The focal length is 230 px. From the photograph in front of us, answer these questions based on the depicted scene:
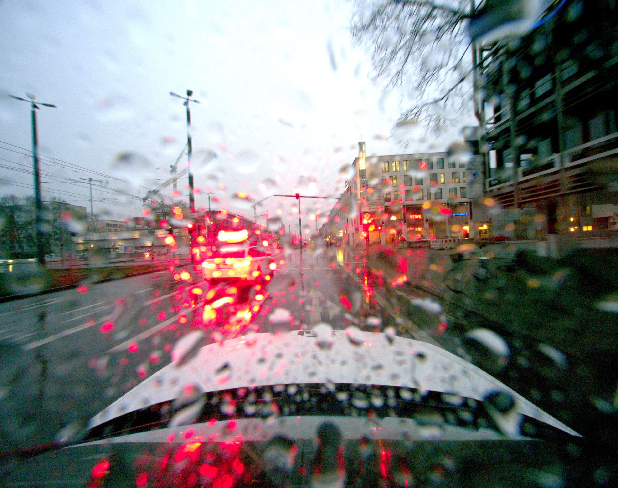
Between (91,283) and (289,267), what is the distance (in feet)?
132

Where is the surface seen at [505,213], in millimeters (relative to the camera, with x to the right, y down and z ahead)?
(46472, -7070, 56046)

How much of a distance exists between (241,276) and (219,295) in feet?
2.95

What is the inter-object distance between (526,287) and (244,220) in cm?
852

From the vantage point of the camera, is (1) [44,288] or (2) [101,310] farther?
(1) [44,288]

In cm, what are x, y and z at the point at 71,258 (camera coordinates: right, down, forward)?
(-2093, 137, 1999)

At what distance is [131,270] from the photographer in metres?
14.1

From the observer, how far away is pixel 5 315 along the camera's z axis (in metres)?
5.52

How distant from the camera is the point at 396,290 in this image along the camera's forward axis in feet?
23.0

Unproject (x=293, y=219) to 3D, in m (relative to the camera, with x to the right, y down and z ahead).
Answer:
(-4.17, -4.93, 49.63)

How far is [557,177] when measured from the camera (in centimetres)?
1177

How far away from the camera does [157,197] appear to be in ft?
66.0

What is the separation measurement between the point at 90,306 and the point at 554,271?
1340 centimetres

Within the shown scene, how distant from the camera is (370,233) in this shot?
60.6 m

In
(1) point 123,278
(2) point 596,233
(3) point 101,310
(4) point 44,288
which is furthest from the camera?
(2) point 596,233

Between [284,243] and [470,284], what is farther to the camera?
[284,243]

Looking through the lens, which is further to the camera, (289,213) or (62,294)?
(289,213)

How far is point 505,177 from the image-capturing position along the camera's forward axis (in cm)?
1612

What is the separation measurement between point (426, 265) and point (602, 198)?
43.4 feet

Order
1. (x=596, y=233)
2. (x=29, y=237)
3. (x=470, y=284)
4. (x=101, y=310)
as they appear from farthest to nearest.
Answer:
(x=596, y=233) > (x=29, y=237) > (x=470, y=284) > (x=101, y=310)

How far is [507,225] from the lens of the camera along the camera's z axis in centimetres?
5608

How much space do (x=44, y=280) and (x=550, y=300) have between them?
18.3m

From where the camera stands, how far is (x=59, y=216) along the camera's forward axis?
63.9ft
